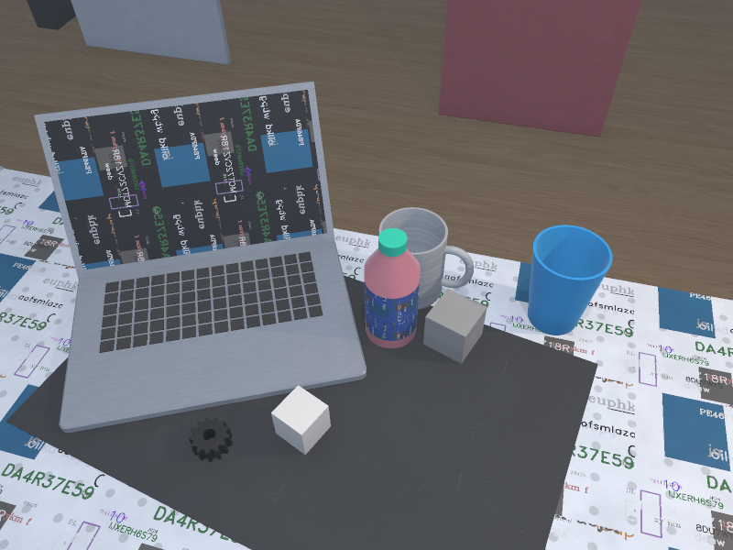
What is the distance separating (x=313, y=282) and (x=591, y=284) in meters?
0.33

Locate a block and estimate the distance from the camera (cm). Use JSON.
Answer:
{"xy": [454, 325], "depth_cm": 71.5}

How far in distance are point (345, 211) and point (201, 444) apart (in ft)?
5.45

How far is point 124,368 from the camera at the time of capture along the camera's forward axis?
28.73 inches

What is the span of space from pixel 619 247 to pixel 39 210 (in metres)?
1.77

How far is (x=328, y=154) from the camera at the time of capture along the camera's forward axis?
2.49 m

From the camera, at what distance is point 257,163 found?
821mm

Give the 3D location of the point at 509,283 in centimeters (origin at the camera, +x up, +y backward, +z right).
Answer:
(-1.1, -82.7, 18.5)

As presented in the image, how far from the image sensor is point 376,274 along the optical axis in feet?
2.24

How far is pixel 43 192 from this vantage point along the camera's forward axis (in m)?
0.97

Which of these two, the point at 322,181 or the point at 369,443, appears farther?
the point at 322,181

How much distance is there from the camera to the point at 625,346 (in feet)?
2.48

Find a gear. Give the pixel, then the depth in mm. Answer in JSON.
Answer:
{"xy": [213, 445], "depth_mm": 657}

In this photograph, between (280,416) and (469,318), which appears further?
(469,318)

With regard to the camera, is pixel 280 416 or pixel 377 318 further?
pixel 377 318

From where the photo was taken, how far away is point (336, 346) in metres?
0.75

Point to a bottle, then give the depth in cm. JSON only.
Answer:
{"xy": [391, 291], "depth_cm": 68.4}

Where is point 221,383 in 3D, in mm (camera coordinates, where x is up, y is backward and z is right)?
(-121, -715, -162)

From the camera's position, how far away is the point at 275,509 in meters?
0.63

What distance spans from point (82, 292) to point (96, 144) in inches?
7.33
